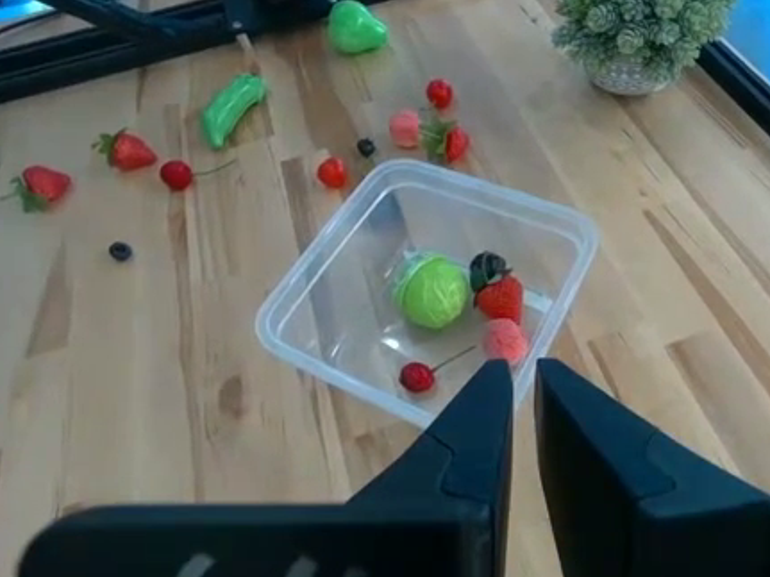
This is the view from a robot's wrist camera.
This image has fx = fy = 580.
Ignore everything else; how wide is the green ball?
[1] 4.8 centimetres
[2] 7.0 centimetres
1
